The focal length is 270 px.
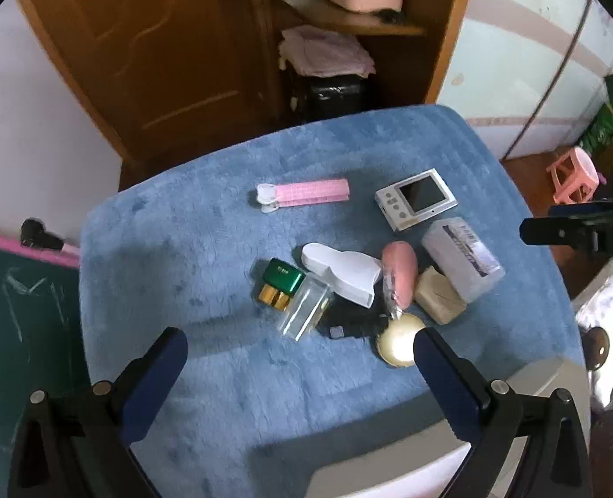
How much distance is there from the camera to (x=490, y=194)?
31.0 centimetres

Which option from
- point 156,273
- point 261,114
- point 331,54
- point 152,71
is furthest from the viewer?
point 261,114

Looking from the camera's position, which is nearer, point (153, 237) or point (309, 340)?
point (309, 340)

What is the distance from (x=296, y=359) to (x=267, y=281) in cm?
8.2

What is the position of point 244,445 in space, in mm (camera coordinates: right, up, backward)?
(-60, -196, -213)

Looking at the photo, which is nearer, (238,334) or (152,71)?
(238,334)

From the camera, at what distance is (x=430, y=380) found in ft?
0.290

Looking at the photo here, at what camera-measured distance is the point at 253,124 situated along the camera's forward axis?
127.7 centimetres

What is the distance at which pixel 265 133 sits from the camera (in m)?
1.238

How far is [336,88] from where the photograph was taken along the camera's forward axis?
80.0 cm

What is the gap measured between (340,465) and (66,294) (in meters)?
0.518

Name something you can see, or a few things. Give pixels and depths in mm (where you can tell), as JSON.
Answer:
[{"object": "round tin", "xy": [398, 341], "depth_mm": 235}, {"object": "clear bottle", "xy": [304, 307]}, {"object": "white bin", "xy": [384, 481]}, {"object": "blue cloth", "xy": [192, 231], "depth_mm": 302}]

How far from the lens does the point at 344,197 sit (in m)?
0.300

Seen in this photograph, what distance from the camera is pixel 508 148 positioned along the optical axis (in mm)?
1044

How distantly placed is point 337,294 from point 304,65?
0.802 meters

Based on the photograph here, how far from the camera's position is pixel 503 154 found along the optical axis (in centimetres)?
108.3

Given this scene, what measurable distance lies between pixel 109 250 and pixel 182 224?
0.120 metres

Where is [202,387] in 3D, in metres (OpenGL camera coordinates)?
(-0.106, -0.142, -0.236)
